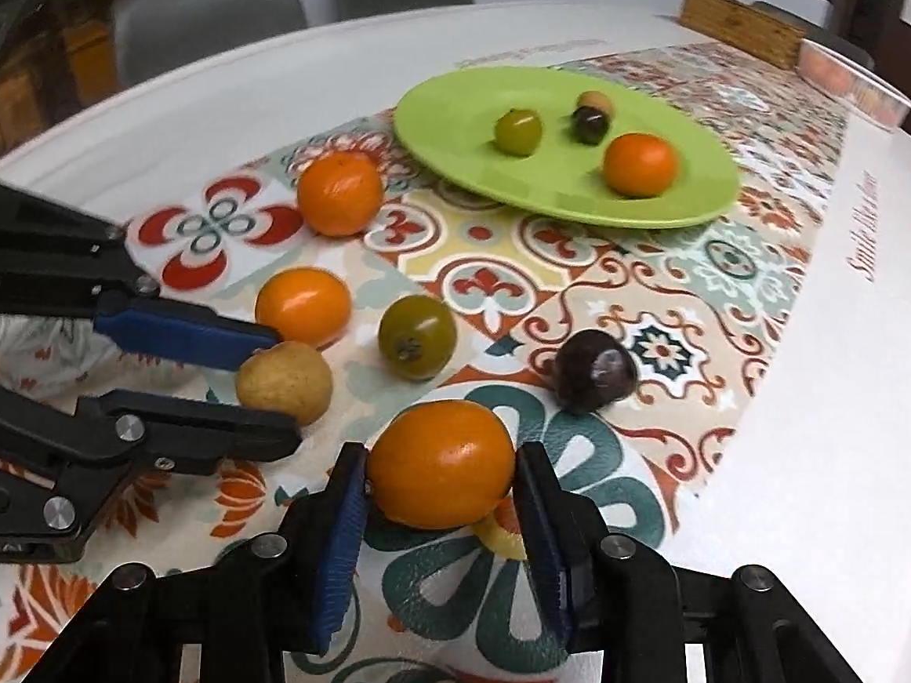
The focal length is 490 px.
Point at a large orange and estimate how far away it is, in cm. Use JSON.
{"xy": [441, 465], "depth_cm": 10.8}
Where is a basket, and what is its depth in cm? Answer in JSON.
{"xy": [742, 27], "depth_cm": 67.3}
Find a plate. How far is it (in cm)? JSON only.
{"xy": [445, 118], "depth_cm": 28.9}
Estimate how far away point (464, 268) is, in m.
0.21
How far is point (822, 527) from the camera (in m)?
0.12
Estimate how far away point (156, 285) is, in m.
0.12
